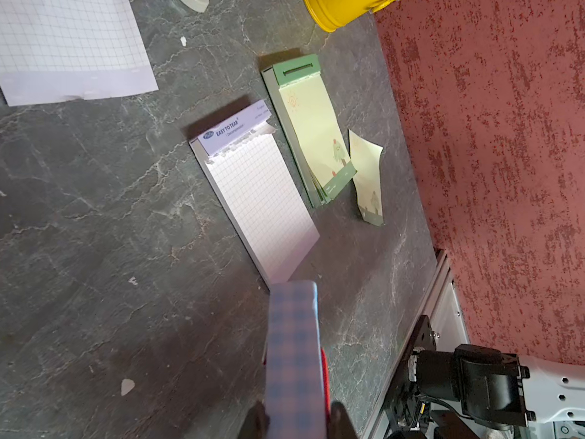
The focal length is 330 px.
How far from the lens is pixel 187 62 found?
0.277m

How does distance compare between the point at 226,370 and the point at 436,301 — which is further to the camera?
the point at 436,301

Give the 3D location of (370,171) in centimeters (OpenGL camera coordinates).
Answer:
(11.8, 6.7, -50.9)

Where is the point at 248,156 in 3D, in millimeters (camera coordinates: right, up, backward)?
(-39, 52, -303)

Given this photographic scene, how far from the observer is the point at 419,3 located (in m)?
0.619

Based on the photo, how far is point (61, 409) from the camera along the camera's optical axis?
17.7cm

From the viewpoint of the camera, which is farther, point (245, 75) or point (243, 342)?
point (245, 75)

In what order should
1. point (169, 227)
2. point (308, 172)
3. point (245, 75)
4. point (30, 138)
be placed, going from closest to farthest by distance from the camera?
point (30, 138)
point (169, 227)
point (245, 75)
point (308, 172)

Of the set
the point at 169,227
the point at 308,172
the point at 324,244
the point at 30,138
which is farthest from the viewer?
the point at 324,244

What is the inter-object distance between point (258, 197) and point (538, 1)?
559 mm

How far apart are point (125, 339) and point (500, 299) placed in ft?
2.494

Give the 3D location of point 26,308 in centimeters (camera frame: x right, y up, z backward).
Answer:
(-13.7, -4.3, -17.4)

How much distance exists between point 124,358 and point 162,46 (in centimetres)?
21.1

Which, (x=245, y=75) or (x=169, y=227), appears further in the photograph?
(x=245, y=75)

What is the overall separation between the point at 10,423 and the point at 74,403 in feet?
0.089

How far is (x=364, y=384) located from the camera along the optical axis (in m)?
0.410

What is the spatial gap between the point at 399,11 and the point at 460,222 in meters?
0.408

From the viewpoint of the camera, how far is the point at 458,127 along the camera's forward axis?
651mm

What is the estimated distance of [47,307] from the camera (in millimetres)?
180

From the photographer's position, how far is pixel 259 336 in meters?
0.289

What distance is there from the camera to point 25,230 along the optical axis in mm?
179

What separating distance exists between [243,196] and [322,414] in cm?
22.2

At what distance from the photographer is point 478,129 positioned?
635 mm
